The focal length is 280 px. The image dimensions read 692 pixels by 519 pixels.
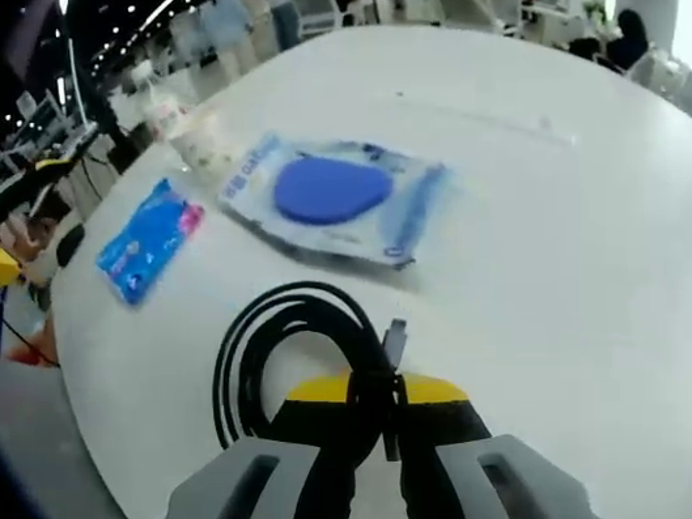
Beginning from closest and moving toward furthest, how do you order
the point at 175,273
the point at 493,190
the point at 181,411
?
the point at 181,411 → the point at 493,190 → the point at 175,273

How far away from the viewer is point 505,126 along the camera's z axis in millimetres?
248

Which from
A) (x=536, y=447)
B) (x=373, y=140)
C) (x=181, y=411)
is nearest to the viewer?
(x=536, y=447)

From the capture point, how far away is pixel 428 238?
18.9cm

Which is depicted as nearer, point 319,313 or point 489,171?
point 319,313

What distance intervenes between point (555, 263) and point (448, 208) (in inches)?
3.64

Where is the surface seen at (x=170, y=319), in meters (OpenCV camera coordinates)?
(-0.153, 0.052, 0.202)

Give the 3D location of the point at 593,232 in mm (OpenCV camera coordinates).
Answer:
(197, -21, 157)

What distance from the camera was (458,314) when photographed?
155mm

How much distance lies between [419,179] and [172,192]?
0.256 m

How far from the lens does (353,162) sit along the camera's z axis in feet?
0.803

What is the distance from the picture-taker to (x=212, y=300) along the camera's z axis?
202 mm

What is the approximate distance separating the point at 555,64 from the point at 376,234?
618 millimetres

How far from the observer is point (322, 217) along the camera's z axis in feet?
0.682

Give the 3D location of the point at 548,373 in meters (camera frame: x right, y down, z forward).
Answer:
(0.115, 0.068, 0.119)

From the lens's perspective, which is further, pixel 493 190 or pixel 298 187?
pixel 298 187

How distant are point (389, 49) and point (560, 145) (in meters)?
0.456

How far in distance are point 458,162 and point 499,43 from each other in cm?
57.3

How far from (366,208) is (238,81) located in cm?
62.4

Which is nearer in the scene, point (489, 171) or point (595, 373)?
point (595, 373)

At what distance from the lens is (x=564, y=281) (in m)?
0.145

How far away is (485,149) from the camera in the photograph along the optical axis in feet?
0.757

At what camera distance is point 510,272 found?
16.0 centimetres
